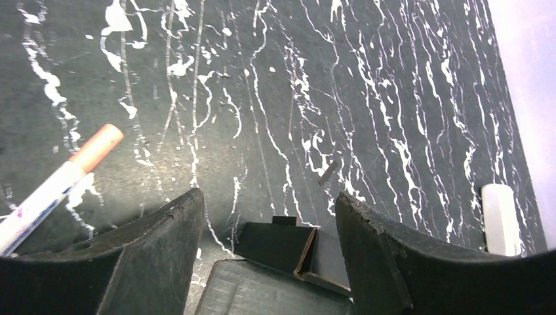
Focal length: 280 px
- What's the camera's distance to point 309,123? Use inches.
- 10.4 inches.
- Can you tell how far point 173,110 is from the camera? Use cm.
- 19.9 centimetres.
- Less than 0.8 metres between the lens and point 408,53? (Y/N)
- Y.
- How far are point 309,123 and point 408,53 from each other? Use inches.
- 8.4 inches.
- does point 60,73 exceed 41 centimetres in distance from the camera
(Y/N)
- N.
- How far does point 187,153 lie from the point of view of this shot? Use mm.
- 200 millimetres.
